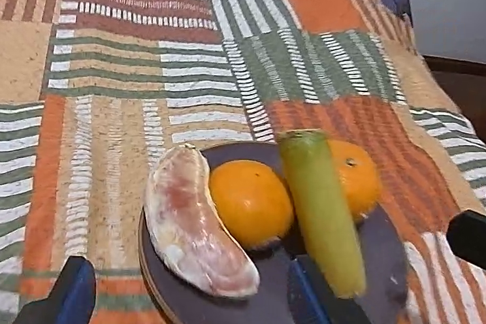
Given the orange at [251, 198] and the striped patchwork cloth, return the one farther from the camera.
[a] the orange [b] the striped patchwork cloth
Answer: b
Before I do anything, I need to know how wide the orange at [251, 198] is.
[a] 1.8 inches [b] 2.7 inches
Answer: a
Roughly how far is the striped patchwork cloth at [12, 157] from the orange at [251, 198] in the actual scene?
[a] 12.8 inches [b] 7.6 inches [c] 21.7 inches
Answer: b
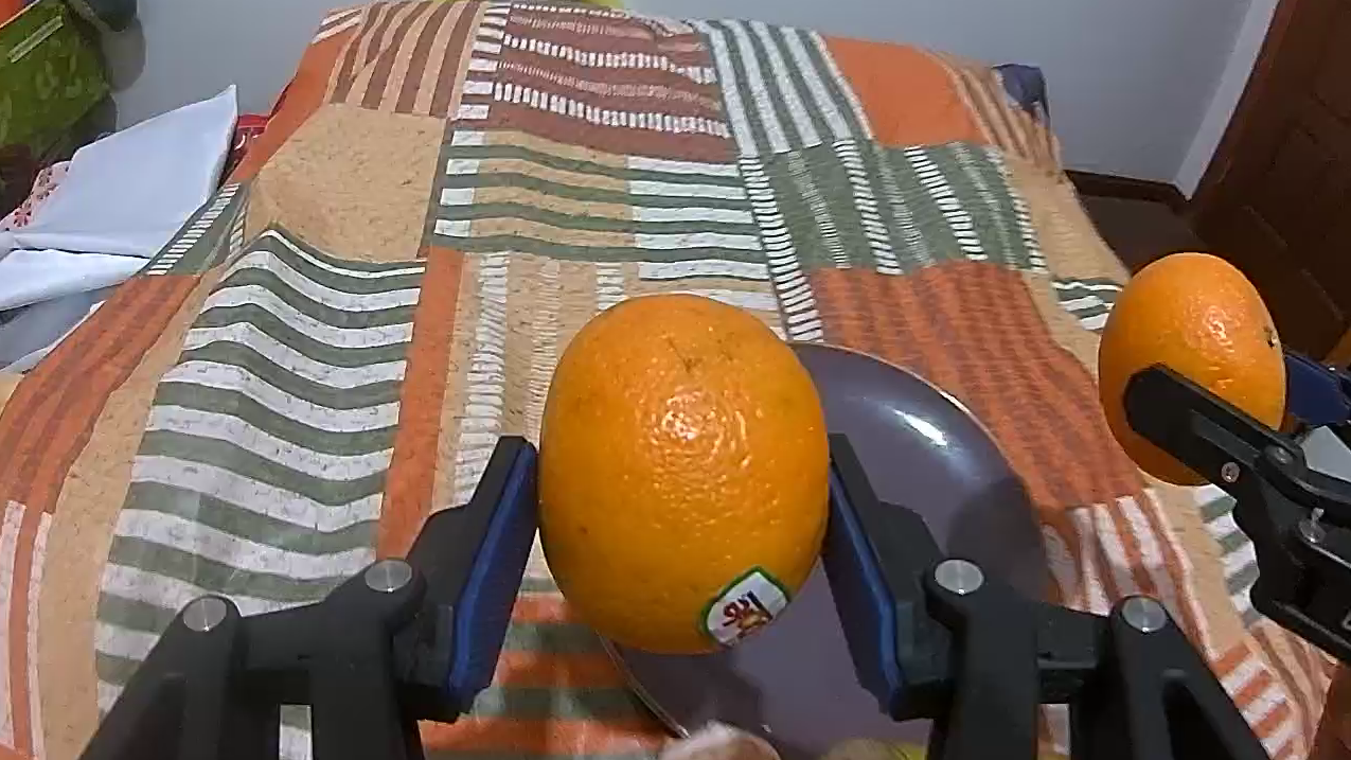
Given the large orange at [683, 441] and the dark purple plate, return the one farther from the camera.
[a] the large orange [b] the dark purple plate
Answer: b
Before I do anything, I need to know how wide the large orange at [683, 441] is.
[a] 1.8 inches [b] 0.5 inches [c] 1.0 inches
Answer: a
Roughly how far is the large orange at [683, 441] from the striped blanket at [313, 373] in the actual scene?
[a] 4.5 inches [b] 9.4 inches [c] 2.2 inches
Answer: b
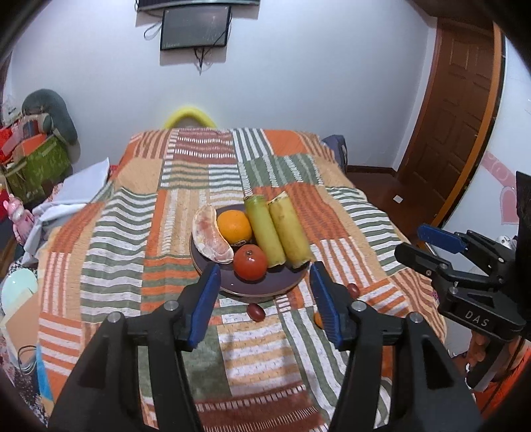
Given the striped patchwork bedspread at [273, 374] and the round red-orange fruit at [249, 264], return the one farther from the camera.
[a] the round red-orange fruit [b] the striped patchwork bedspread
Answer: a
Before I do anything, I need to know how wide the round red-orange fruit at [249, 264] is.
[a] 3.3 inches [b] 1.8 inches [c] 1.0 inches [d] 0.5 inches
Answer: b
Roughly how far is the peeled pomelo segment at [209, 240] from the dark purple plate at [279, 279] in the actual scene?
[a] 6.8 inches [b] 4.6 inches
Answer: b
